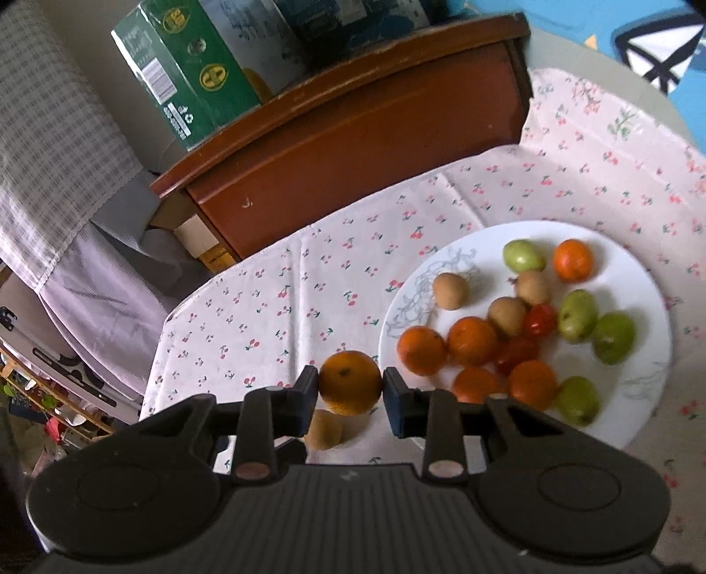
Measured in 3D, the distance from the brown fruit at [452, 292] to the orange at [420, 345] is 52 millimetres.
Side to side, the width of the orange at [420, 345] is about 32 millimetres.
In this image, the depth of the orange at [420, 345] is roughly 192 millimetres.
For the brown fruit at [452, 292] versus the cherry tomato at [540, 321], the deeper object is the brown fruit.
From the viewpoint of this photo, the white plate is 172 millimetres away.
